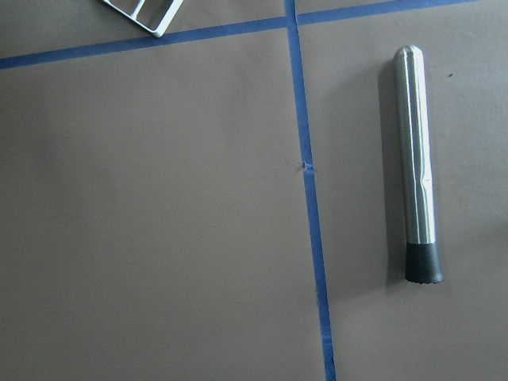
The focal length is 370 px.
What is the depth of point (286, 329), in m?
0.360
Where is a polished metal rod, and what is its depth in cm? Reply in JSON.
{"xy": [422, 255], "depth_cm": 32.6}
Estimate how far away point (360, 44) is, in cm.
33.4
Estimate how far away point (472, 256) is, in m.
0.346
